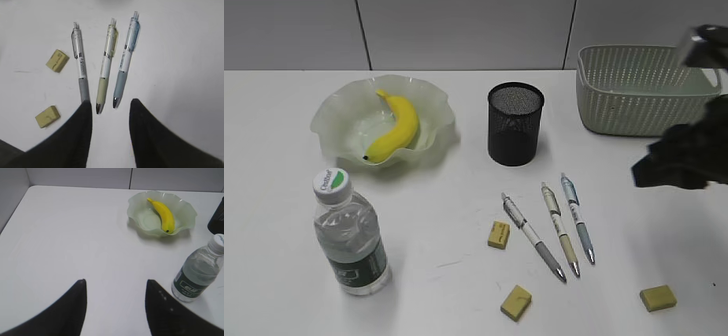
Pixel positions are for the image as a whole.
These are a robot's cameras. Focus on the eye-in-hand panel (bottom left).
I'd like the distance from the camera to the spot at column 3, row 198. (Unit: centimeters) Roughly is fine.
51 cm

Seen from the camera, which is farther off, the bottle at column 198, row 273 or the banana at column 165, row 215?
the banana

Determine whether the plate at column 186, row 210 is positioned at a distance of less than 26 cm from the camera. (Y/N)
N

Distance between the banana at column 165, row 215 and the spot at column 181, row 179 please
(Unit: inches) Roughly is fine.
10 in

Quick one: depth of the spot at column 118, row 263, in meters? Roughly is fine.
0.44 m

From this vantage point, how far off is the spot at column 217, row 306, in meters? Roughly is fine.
0.37 m

